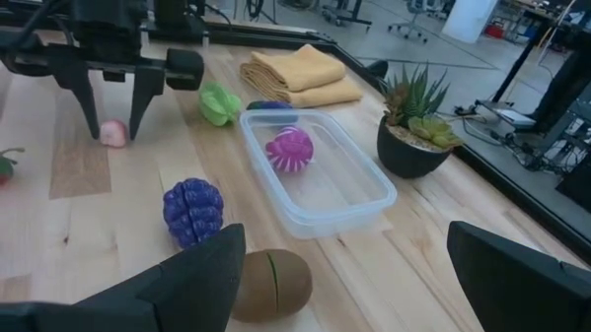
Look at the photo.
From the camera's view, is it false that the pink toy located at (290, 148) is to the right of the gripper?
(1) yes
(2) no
(1) yes
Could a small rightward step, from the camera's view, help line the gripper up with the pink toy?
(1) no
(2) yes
(1) no
